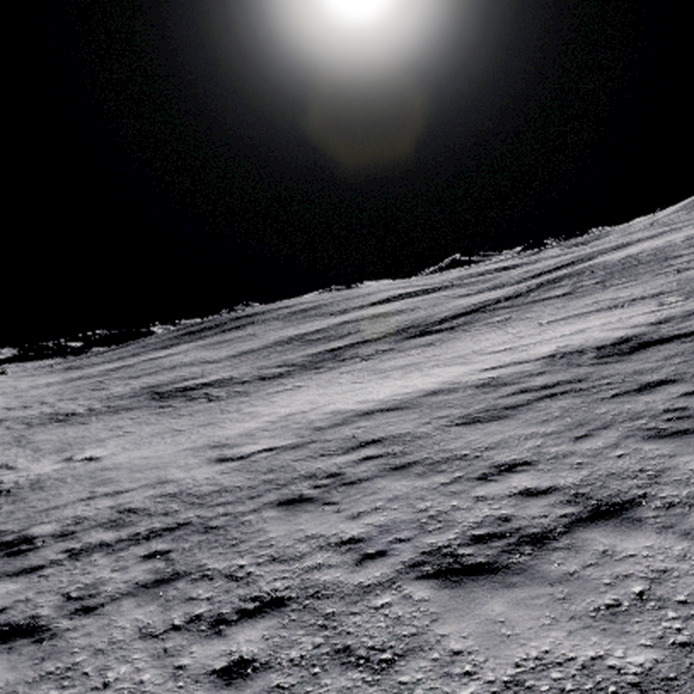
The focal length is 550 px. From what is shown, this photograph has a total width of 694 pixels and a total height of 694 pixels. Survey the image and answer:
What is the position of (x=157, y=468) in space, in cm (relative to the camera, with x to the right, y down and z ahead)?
(-500, 330, 1463)

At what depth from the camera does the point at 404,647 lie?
4.44 metres

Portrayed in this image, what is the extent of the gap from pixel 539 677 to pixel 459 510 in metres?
3.24

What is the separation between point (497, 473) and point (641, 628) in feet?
13.1

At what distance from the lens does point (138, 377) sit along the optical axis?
42947 mm

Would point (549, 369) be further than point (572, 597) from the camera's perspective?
Yes

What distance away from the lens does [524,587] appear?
189 inches

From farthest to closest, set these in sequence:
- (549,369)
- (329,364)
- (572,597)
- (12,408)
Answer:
(12,408)
(329,364)
(549,369)
(572,597)

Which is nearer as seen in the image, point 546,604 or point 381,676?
point 381,676

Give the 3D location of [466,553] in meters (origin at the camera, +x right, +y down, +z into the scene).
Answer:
(1.33, 2.30, 5.73)

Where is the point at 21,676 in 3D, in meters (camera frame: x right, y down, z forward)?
(-3.58, 3.65, 5.89)

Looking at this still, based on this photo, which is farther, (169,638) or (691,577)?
(169,638)

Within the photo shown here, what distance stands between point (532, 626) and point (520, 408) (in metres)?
7.19

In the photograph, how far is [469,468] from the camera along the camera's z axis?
8337 millimetres

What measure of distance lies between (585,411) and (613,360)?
4.10m

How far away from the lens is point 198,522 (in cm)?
934

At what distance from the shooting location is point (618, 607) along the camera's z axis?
4.11m

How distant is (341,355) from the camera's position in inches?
1185

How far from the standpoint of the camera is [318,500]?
8.81 metres

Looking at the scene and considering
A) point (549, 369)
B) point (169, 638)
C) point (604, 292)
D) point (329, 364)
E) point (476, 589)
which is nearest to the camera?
point (476, 589)

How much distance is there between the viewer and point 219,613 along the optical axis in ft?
19.7

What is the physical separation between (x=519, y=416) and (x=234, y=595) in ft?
21.3

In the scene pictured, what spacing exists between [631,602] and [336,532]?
404cm
